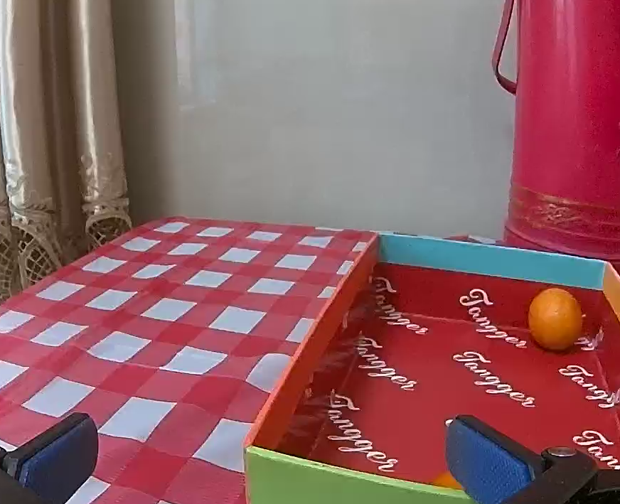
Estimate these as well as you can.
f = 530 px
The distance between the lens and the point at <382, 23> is 55.0 cm.
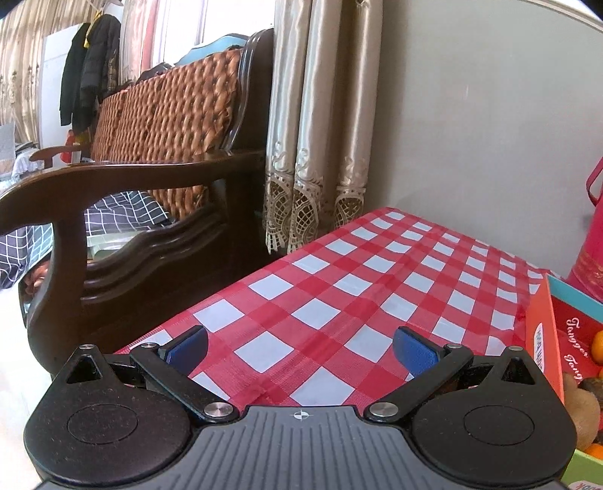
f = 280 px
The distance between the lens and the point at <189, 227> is 60.5 cm.
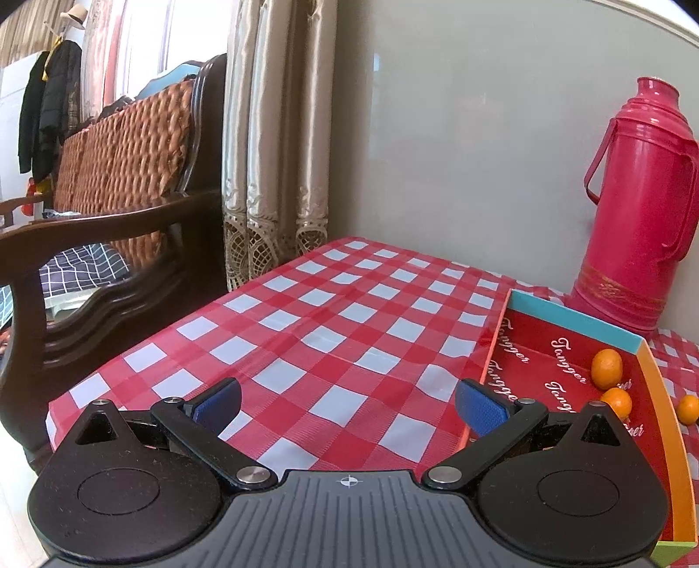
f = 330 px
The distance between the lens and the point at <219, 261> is 68.7 cm.
